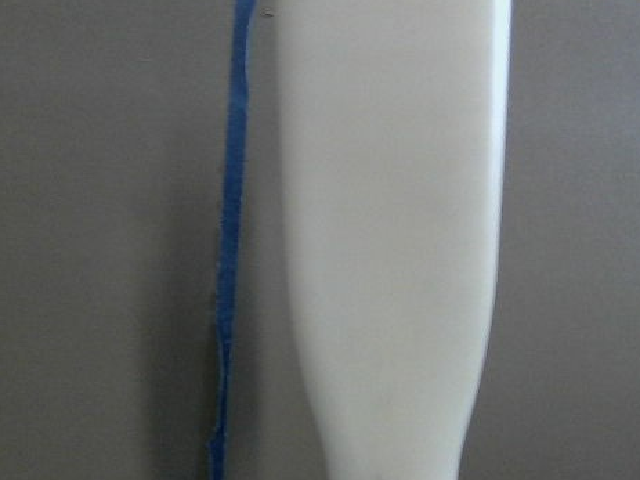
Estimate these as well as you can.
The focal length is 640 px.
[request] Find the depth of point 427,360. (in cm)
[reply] 14.7
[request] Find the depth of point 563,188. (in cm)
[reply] 35.9
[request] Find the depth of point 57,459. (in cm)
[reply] 33.2
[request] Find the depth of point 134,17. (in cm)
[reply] 31.5
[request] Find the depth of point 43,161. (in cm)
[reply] 31.5
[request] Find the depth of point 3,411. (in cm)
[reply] 32.5
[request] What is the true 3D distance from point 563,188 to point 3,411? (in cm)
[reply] 32.2
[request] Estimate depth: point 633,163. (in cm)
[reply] 36.4
